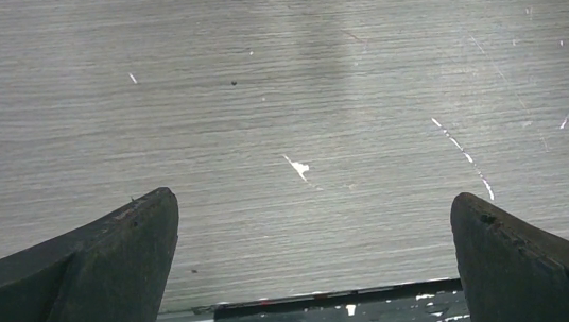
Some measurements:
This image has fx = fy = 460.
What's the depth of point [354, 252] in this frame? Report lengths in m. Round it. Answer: Roughly 0.34 meters
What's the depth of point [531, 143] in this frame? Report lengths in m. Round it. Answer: Roughly 0.32 meters
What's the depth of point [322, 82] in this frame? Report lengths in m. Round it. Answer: Roughly 0.30 meters
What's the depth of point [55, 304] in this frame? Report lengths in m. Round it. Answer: Roughly 0.08 meters
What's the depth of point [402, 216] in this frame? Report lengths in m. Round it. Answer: Roughly 0.33 meters
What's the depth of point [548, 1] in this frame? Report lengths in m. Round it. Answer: Roughly 0.29 meters
